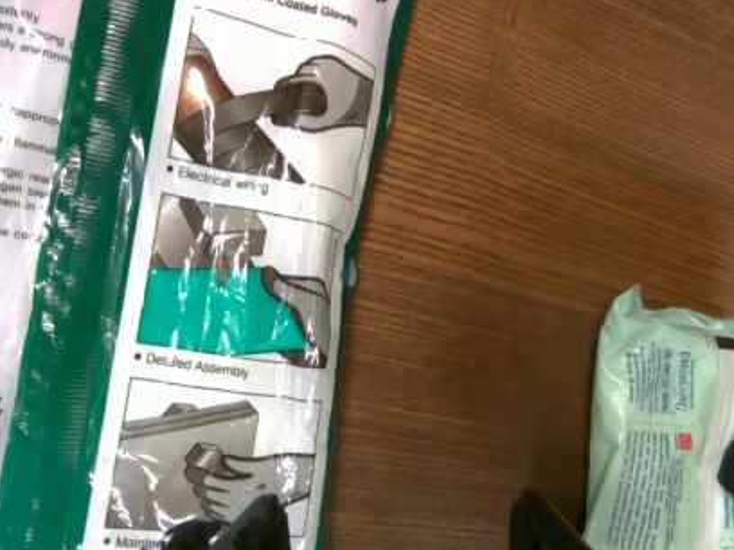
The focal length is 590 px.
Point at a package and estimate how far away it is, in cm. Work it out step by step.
Location: (229, 108)
Endpoints: (36, 294), (340, 340)
Span in the image = √((340 − 36)² + (340 − 294)²) = 307 px
Real span ≈ 7.5 cm
Distance = focal length × real span ÷ span in the image = 590 × 7.5 ÷ 307 = 14.4 cm
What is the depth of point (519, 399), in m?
0.200
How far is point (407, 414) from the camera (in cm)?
18.6
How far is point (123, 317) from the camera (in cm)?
14.5
